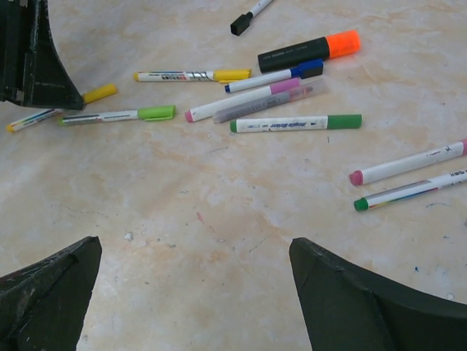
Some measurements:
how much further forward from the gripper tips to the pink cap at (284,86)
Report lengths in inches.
That'd be 8.7 inches.
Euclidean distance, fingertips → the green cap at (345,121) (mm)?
The green cap at (345,121) is 222 millimeters away.
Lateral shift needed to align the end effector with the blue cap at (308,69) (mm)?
114 millimeters to the right, roughly.
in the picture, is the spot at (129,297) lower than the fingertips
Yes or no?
Yes.
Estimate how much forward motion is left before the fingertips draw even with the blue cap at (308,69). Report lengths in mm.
The blue cap at (308,69): 237 millimeters.
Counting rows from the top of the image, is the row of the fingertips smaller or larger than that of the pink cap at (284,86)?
The row number is larger for the fingertips.
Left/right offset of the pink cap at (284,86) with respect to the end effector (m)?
0.088 meters to the right, roughly.
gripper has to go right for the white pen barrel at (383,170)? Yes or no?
Yes
